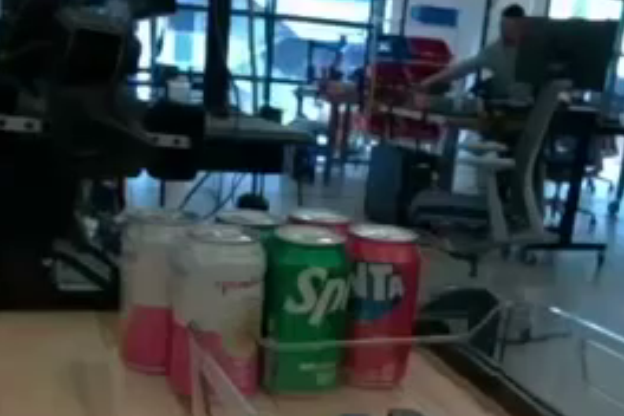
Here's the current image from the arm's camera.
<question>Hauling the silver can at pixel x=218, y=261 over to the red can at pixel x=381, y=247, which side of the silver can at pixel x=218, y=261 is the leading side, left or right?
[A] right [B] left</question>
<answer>[A] right</answer>
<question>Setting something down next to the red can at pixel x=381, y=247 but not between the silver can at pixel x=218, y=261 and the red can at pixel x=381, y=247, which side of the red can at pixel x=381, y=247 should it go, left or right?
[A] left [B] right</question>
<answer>[B] right</answer>
